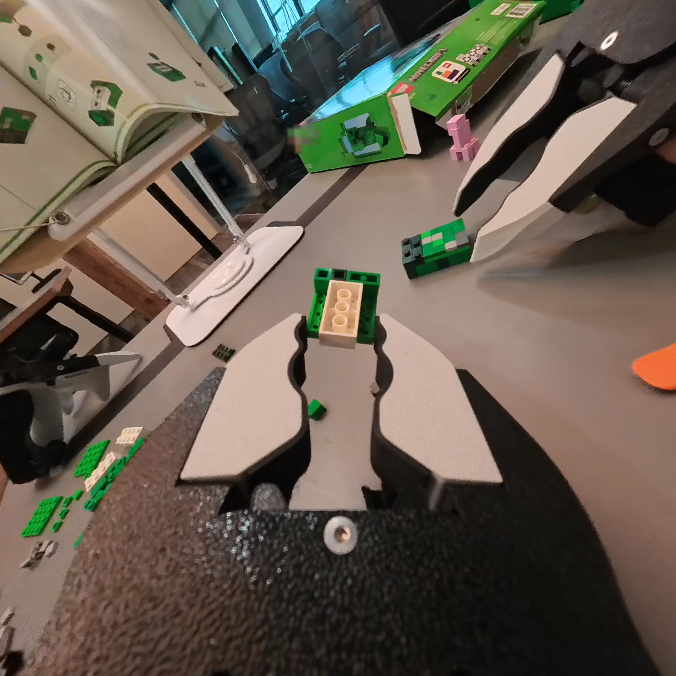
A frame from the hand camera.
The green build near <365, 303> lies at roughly 0.139 metres from the camera.
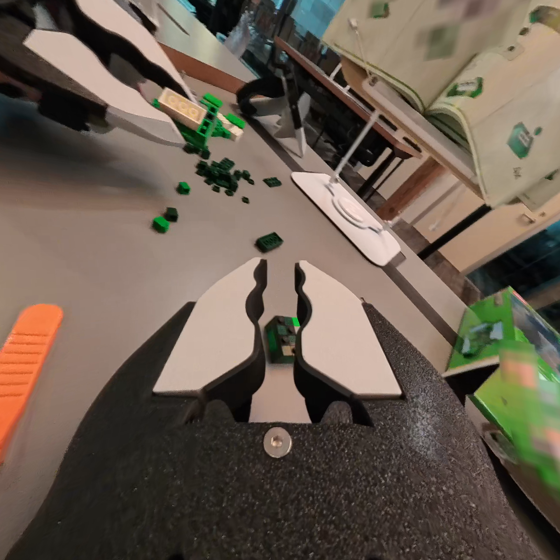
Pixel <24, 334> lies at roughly 0.112 metres from the camera.
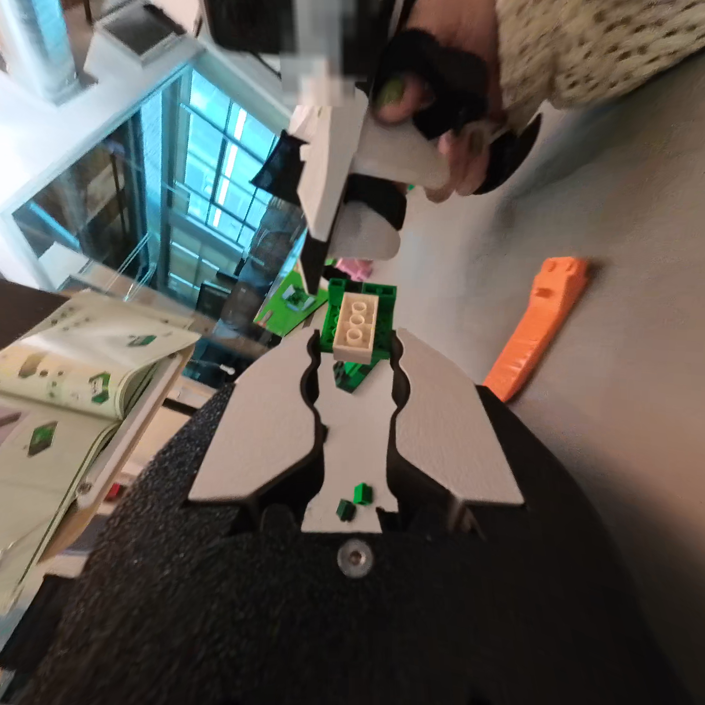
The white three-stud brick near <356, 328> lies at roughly 0.124 metres from the camera.
